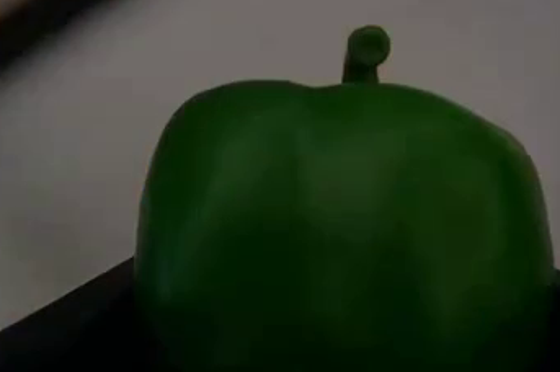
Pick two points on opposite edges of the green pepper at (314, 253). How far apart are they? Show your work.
True size ≈ 6.8 cm
Opposite edges: (137, 253), (551, 253)
Size in the image = 551 − 137 = 414 px
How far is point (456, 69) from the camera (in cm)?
29.1
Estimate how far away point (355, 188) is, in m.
0.076
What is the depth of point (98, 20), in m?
0.282
